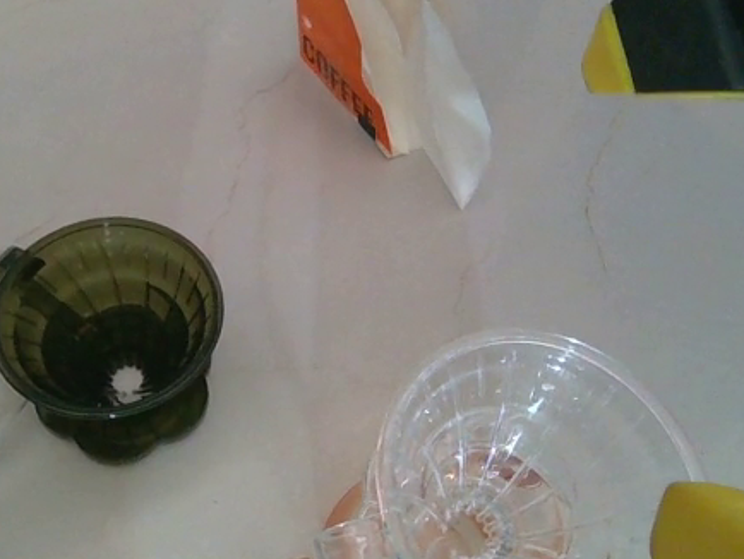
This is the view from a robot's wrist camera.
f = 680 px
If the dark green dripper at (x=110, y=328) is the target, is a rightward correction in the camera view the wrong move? yes
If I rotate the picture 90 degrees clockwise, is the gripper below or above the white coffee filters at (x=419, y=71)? above
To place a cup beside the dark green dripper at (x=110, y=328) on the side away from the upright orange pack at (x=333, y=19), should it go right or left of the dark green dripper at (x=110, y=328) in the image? left
